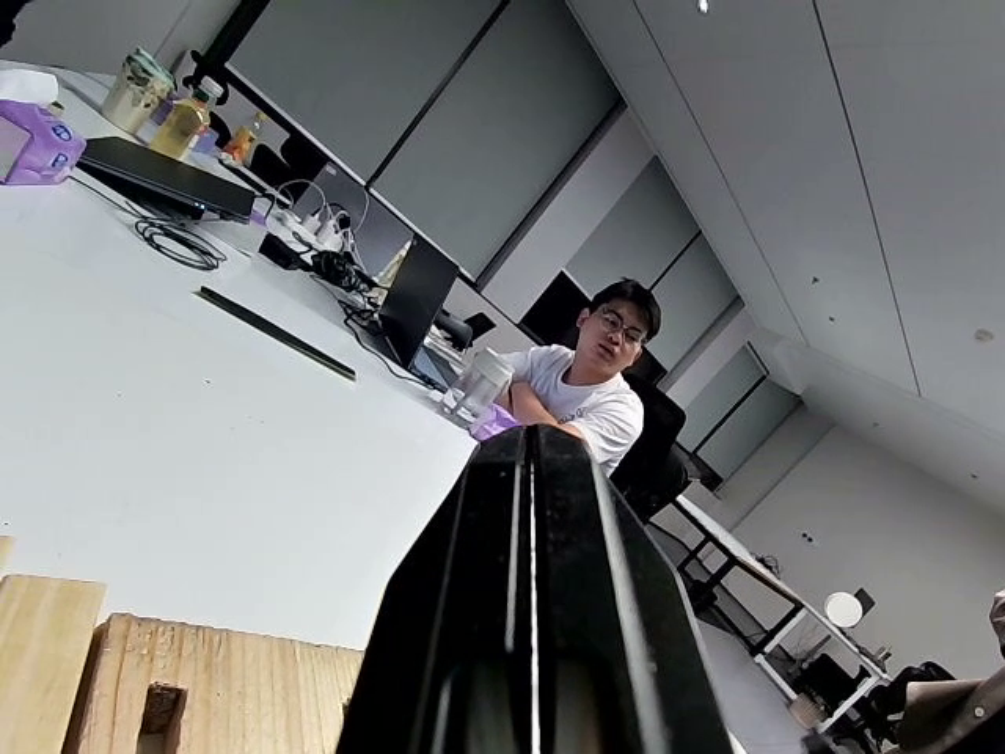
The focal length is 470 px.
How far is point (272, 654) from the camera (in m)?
0.236
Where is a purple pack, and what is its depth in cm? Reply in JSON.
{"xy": [40, 148], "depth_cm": 46.7}
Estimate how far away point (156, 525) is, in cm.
27.7
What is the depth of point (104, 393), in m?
0.335
